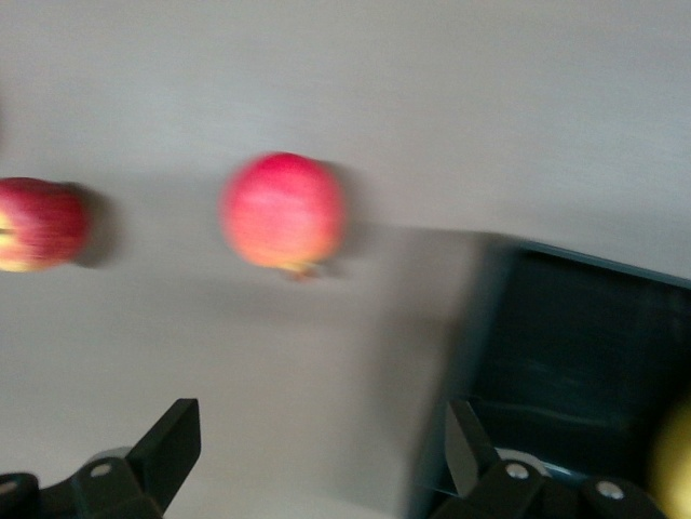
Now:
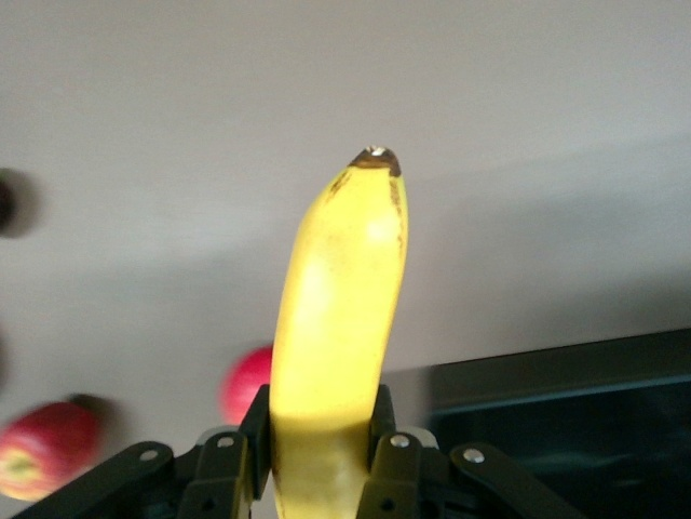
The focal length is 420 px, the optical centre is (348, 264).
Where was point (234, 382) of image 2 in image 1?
[243, 179]
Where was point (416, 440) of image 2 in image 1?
on the gripper
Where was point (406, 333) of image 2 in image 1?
[450, 182]
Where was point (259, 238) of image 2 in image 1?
[303, 29]
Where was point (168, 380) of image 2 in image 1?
[169, 184]
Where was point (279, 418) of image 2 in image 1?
moved
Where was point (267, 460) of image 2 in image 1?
on the gripper
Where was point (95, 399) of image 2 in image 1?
[88, 190]
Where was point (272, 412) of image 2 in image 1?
moved
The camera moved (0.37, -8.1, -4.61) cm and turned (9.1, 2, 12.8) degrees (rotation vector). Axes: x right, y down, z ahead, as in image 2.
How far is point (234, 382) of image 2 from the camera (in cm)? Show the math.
In image 1: (243, 179)
Lens distortion: small
With the camera's turn undone = (243, 179) rotated by (-9.1, -2, -12.8) degrees = (220, 272)
Parallax in y = 272 − 382 = -110 px
Pixels from centre = 272 − 264 = 8 px
Depth = (focal length × move down − pixels from centre × move ahead) / parallax = (420 × (-8.1) − 8 × (-4.61)) / (-110) = (-3402 − (-36.88)) / (-110) = -3365.12 / (-110) = 30.6 cm
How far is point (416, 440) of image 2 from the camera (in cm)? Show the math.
In image 1: it moves with the camera, so can't triangulate
Estimated depth ≈ 11.8 cm
